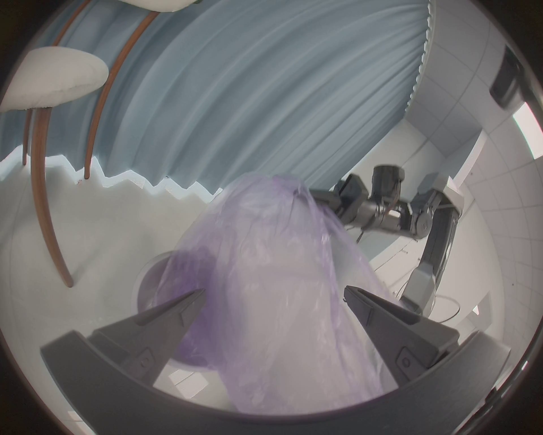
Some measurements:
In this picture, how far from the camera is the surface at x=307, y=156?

The surface at x=307, y=156 appears at a camera distance of 1215 millimeters.

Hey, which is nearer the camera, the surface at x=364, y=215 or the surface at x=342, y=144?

Of the two, the surface at x=364, y=215 and the surface at x=342, y=144, the one nearest the camera is the surface at x=364, y=215.

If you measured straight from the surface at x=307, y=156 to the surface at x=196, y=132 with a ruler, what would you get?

The surface at x=307, y=156 and the surface at x=196, y=132 are 933 millimeters apart.

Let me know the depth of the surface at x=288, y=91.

From the viewpoint of this photo, the surface at x=288, y=91 is 609 millimeters away.

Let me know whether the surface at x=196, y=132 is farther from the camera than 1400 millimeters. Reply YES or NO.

NO

